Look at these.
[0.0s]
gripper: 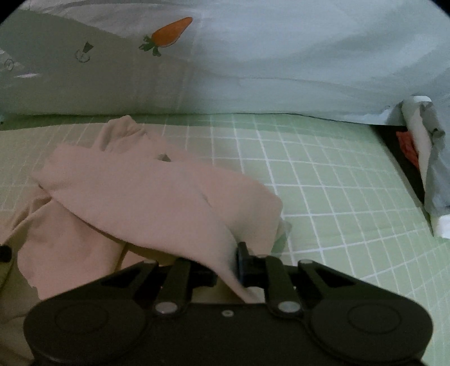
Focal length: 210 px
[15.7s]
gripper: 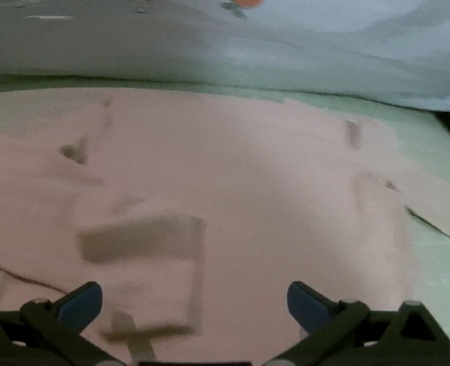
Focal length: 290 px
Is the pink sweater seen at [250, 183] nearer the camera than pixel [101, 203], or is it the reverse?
pixel [101, 203]
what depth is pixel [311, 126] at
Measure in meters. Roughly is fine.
0.35
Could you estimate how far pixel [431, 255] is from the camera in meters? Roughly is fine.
0.22
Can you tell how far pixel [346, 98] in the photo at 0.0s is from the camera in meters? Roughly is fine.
0.30
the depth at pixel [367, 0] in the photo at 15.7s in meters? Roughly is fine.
0.30
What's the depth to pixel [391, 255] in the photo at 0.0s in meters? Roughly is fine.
0.21
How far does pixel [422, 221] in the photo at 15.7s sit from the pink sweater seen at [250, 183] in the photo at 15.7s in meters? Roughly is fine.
0.19
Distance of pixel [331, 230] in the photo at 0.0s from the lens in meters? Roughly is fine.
0.23
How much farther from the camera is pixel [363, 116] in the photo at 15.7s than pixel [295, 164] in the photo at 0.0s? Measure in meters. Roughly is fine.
0.13
